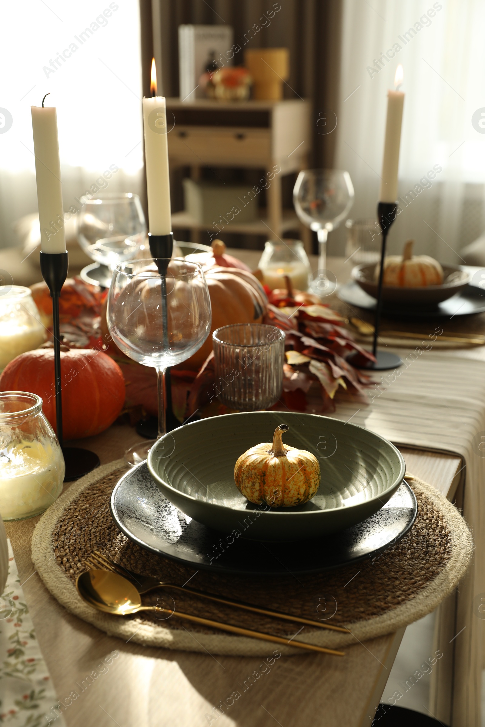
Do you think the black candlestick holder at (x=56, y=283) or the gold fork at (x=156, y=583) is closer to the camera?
Pretty sure it's the gold fork.
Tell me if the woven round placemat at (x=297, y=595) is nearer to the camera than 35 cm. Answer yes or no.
no
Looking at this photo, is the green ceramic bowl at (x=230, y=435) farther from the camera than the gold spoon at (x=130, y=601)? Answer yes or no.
yes
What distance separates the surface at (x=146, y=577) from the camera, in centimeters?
I'd estimate 79.9 cm.
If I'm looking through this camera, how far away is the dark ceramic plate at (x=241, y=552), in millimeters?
It's 816 mm away.
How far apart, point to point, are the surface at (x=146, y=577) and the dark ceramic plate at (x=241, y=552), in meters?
Somewhere around 0.079 m.
